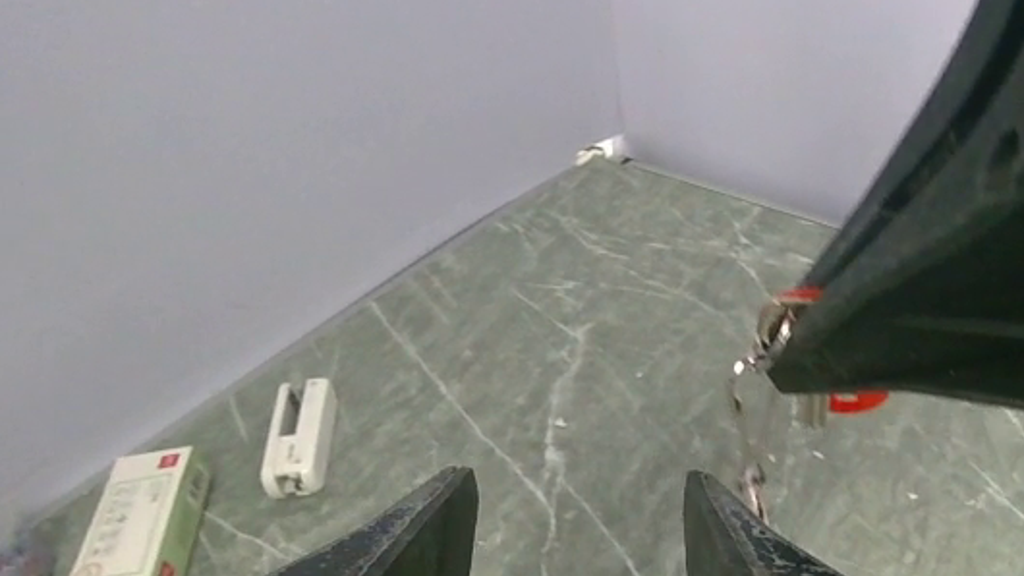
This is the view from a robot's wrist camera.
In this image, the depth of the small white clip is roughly fifty-six centimetres.
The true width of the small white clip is four centimetres.
